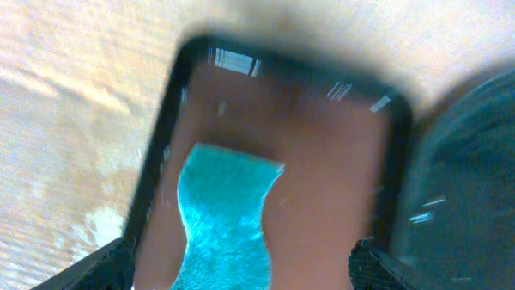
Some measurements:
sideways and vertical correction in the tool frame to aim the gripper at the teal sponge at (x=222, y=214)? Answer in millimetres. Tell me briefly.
Shift 14 mm left and 58 mm down.
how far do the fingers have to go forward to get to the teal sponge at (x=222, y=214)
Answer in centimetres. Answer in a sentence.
The gripper's remaining advance to be level with the teal sponge at (x=222, y=214) is 9.5 cm.
